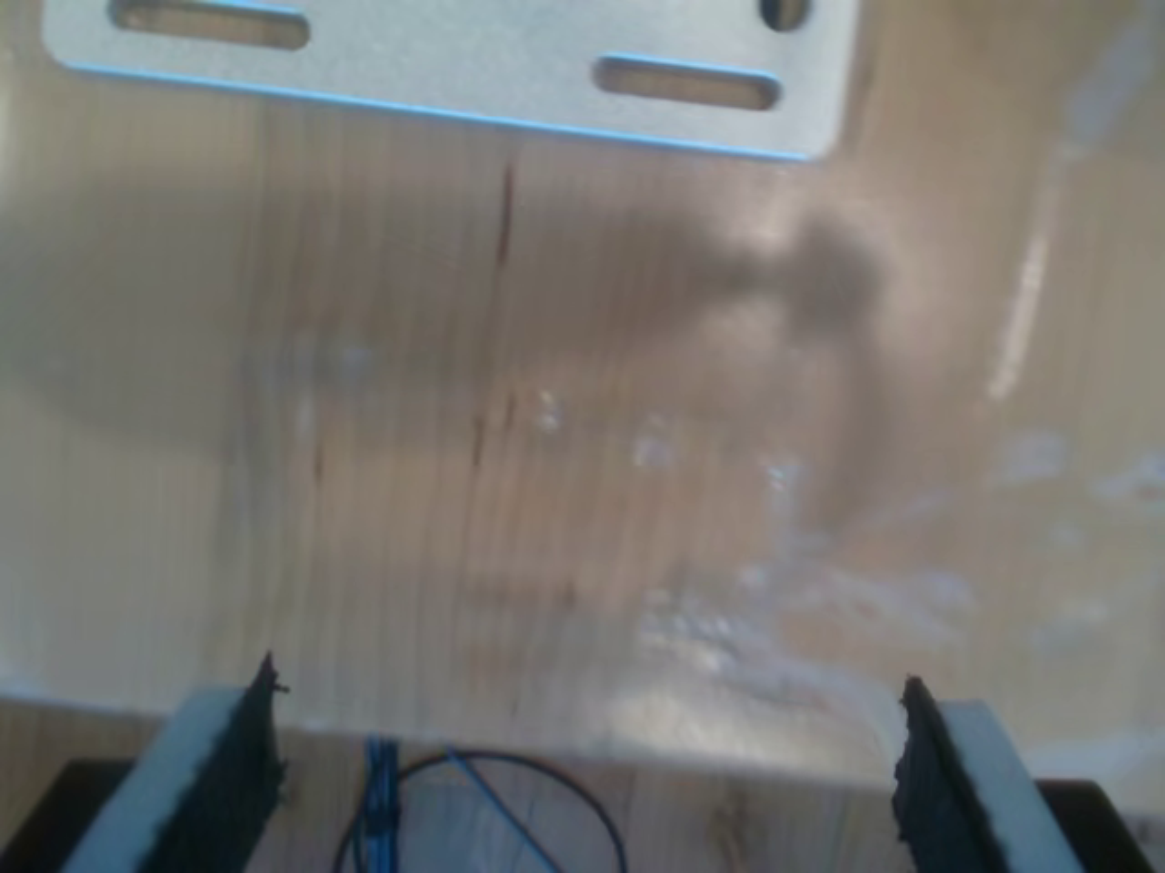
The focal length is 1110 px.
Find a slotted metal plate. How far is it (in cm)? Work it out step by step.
Location: (454, 64)
Endpoints: (155, 80), (847, 80)
Size in the image = 847 - 155 = 692 px
Actual size ~ 11.4 cm
Depth = focal length * actual size / size in the image = 1110 * 11.4 / 692 = 18.3 cm
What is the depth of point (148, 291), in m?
0.190
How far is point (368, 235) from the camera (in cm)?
19.0
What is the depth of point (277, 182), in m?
0.187
